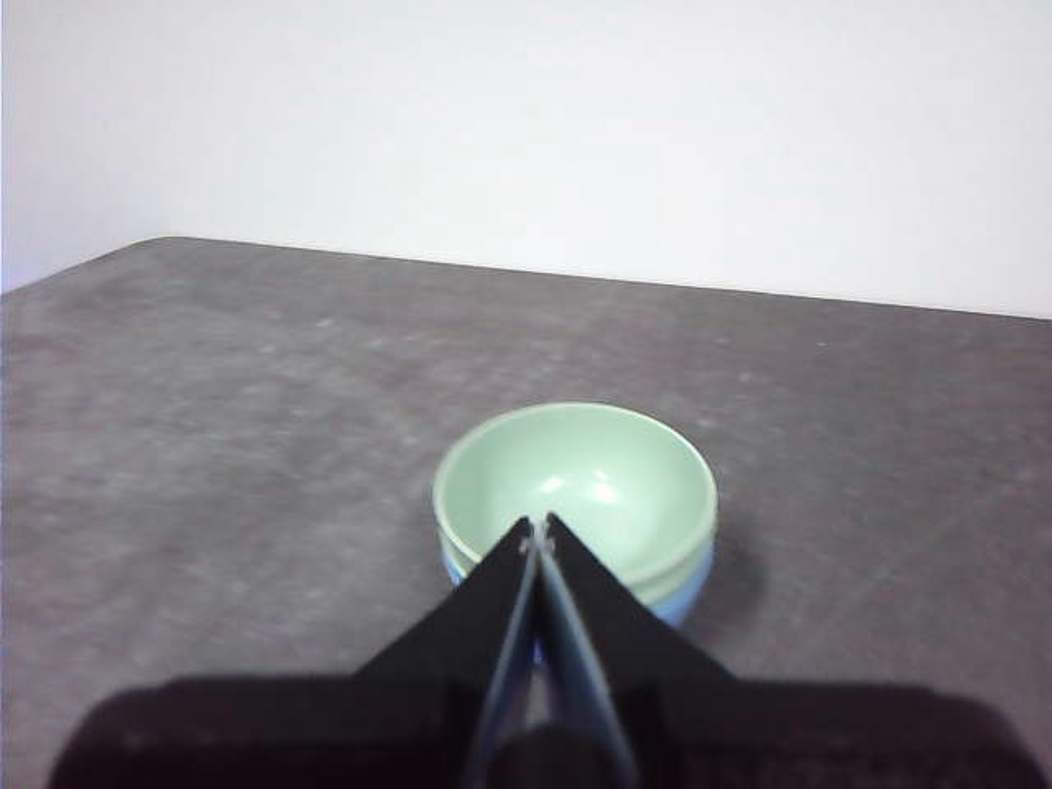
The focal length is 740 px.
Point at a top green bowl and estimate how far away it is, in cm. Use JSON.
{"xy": [618, 475], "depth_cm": 41.7}
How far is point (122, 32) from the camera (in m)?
0.888
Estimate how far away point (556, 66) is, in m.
0.736
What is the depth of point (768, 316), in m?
0.724
